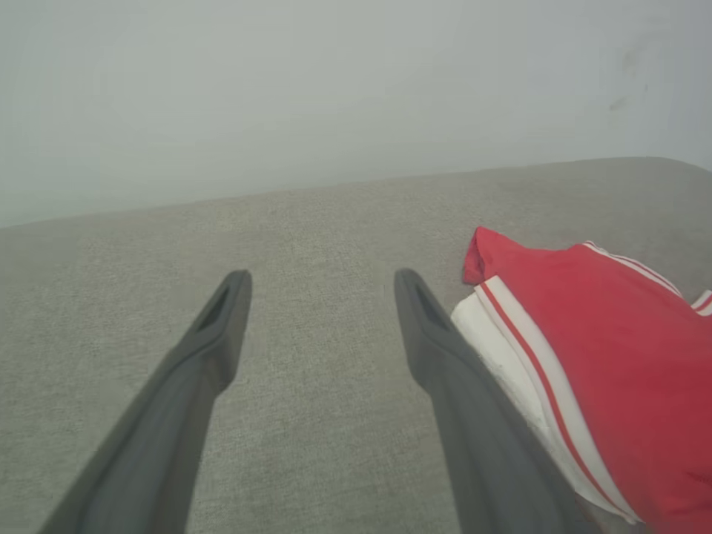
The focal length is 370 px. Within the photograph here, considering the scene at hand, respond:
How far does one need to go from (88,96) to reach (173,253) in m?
0.326

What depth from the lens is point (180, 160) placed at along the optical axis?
54.2cm

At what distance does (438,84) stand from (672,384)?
0.539 meters

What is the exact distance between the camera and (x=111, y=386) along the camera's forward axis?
0.708ft

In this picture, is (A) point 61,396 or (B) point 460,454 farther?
(A) point 61,396

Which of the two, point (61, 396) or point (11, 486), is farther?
point (61, 396)

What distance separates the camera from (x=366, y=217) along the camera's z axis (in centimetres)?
37.5

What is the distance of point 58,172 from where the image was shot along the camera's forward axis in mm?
501

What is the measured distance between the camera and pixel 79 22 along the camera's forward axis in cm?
40.0

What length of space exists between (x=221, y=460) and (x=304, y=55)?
1.674 ft

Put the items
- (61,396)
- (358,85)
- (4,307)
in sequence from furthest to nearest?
1. (358,85)
2. (4,307)
3. (61,396)

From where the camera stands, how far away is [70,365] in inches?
8.86

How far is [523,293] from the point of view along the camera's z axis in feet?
0.770

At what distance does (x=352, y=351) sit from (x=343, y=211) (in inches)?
7.17

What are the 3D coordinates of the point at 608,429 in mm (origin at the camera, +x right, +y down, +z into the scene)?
(117, 76, 173)

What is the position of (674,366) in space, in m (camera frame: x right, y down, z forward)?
(0.154, 0.048, 0.178)

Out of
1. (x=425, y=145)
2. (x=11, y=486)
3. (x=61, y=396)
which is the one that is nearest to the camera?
(x=11, y=486)

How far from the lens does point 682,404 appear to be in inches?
6.61

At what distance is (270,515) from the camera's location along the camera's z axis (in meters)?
0.175

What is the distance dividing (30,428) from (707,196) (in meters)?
0.716

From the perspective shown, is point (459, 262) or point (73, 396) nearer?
point (73, 396)

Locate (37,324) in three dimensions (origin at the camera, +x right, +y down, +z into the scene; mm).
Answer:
(-237, 43, 249)

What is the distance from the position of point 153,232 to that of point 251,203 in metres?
0.107
